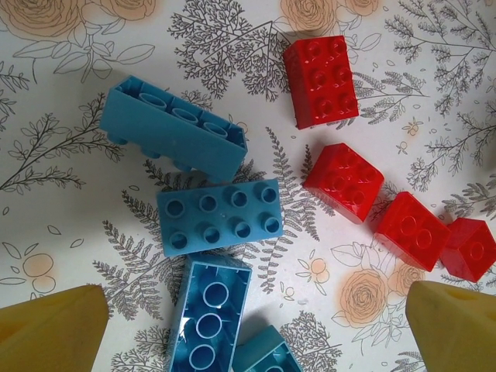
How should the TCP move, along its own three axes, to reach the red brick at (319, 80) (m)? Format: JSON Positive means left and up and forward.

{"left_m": -0.037, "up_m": 0.052, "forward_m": 0.109}

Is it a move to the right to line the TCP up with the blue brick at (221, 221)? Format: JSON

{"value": false}

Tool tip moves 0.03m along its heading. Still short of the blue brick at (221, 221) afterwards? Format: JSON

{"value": true}

